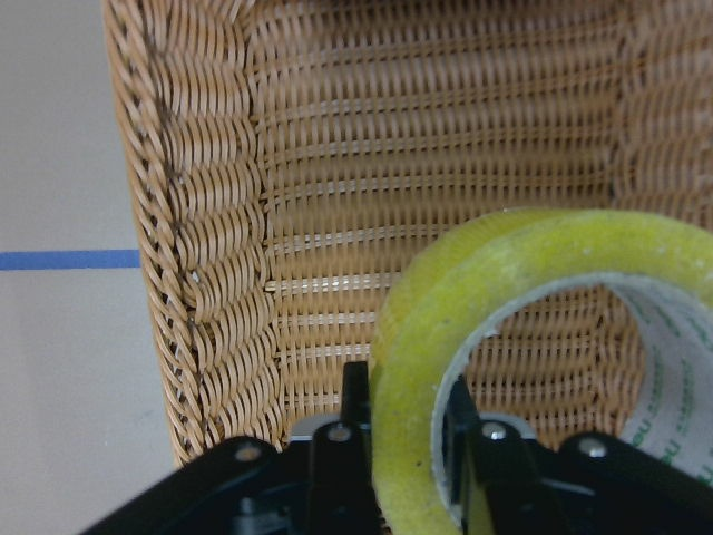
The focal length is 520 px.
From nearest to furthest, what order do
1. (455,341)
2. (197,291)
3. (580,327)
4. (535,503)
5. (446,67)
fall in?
(535,503) → (455,341) → (197,291) → (446,67) → (580,327)

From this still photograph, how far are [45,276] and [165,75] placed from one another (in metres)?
0.135

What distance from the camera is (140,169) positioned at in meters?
0.200

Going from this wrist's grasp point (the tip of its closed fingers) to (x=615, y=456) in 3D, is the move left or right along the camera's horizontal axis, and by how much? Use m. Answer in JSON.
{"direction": "right", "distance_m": 0.038}

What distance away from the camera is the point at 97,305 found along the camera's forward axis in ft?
0.894

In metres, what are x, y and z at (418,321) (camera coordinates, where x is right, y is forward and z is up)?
(0.012, 0.119, -0.013)

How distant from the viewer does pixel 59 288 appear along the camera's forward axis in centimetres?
27.0

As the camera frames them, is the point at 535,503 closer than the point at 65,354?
Yes

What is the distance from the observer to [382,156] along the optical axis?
9.83 inches

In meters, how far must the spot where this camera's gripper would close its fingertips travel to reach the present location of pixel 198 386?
0.105

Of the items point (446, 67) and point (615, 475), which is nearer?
point (615, 475)

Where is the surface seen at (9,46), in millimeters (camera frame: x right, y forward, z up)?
(-166, 241, 102)

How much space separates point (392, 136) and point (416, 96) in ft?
0.069

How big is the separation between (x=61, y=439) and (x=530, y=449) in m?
0.279

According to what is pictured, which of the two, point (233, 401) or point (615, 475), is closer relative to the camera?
point (615, 475)

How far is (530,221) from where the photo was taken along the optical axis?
0.399 feet

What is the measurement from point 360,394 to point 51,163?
0.211 metres

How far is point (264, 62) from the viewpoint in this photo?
0.241 m

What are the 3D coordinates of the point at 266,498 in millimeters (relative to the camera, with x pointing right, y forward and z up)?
(-19, 103, -46)

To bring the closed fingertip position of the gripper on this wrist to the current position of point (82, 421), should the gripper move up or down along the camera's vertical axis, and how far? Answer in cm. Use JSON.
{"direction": "down", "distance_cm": 4.8}

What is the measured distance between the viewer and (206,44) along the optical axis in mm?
223

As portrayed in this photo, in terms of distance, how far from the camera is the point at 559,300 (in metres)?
0.262

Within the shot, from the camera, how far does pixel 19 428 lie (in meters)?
0.290

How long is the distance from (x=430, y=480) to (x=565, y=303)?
166 mm

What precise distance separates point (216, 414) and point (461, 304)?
0.515ft

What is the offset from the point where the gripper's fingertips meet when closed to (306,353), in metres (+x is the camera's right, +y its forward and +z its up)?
(-0.042, 0.113, -0.007)

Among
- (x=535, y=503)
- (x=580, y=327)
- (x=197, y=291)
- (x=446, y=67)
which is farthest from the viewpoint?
(x=580, y=327)
